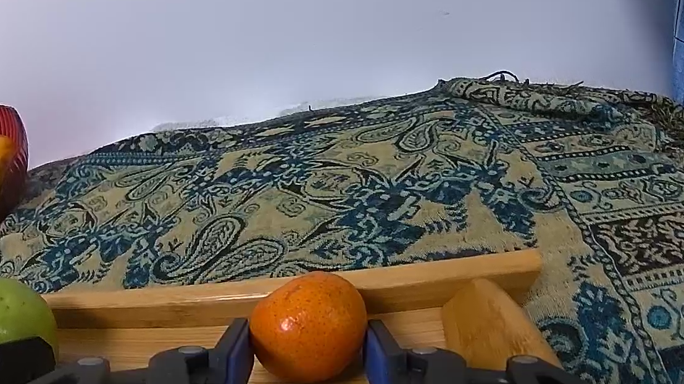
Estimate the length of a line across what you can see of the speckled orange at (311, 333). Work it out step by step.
Physical size ≈ 3.2 cm
Opposite edges: (294, 278), (327, 380)
Size in pixels = √((327 − 294)² + (380 − 278)²) = 107 px
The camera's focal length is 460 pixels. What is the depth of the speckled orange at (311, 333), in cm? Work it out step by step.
Depth = focal length × physical size / size in pixels = 460 × 3.2 / 107 = 13.8 cm
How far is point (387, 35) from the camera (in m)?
0.480
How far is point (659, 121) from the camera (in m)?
0.299
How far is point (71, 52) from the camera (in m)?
0.520
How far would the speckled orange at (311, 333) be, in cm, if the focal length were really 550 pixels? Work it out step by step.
Depth = focal length × physical size / size in pixels = 550 × 3.2 / 107 = 16.4 cm
